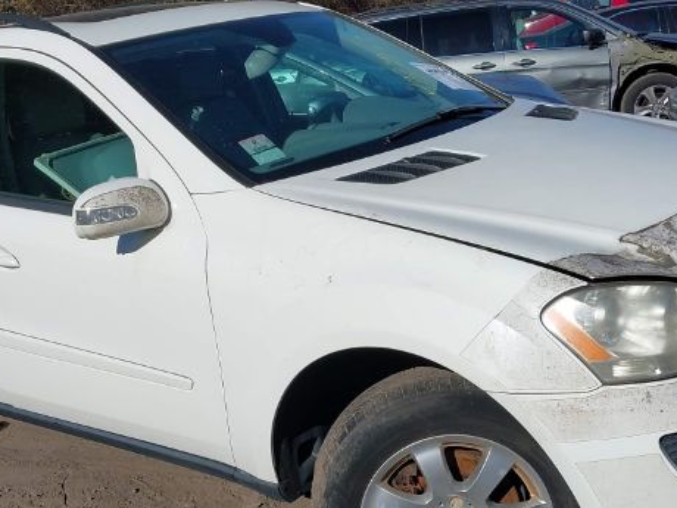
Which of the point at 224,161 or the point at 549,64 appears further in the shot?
the point at 549,64

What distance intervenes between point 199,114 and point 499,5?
850 centimetres

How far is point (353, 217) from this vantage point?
3.20m

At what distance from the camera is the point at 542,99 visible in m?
5.36

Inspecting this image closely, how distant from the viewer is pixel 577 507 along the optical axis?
9.76ft

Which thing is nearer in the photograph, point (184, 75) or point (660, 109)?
point (184, 75)

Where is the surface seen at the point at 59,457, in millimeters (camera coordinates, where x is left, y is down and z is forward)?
(1207, 879, 4813)

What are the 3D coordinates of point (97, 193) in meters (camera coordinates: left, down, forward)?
(0.73, -0.18, 3.41)

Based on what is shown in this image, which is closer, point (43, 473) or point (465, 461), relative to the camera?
point (465, 461)

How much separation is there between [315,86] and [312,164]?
2.41 feet

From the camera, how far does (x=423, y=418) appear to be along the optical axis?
3039mm

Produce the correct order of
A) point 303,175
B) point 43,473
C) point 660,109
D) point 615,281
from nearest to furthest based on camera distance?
point 615,281, point 303,175, point 43,473, point 660,109

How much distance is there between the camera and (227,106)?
12.8ft

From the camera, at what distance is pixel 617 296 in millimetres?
2864

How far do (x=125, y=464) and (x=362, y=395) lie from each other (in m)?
1.78

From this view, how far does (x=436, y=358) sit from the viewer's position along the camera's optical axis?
296 centimetres

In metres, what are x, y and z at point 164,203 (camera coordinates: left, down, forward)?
(0.54, -0.15, 3.48)

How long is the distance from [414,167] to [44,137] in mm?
1420

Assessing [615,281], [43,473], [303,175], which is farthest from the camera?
[43,473]

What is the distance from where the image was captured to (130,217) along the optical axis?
340 cm

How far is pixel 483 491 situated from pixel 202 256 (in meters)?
1.08

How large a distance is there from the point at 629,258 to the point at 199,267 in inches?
49.7

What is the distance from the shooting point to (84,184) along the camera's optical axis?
3932mm
